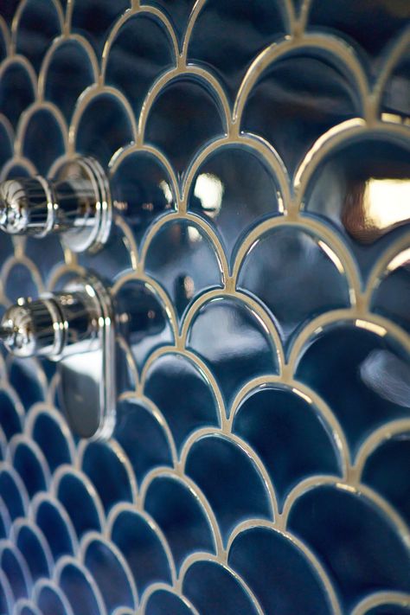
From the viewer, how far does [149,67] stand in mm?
534

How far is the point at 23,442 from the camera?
30.6 inches

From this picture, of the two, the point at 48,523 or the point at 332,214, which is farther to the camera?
the point at 48,523

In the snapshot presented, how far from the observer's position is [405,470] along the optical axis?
39cm

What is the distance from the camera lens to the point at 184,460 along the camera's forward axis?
559 millimetres

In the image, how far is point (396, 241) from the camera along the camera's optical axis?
15.1 inches

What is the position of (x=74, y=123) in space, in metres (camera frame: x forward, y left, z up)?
(0.63, 0.13, 0.19)

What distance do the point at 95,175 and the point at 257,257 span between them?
211 mm

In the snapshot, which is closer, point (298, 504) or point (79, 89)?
point (298, 504)

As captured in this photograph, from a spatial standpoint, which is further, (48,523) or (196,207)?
(48,523)

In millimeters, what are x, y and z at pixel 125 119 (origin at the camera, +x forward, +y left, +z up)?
(563, 72, 170)

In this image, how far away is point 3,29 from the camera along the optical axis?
2.30 ft

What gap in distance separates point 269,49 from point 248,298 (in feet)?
0.59

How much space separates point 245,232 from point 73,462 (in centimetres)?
37

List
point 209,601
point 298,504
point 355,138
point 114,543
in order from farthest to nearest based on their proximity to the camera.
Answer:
point 114,543 > point 209,601 > point 298,504 > point 355,138

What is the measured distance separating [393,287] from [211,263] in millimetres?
166

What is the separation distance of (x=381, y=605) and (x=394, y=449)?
4.4 inches

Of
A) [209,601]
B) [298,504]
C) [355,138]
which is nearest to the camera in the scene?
[355,138]

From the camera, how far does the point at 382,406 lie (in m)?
0.40

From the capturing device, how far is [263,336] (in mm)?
473

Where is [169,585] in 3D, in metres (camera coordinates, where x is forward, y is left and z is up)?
(0.60, 0.03, -0.27)

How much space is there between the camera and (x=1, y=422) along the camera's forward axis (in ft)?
2.67

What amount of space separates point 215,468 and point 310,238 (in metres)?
0.22
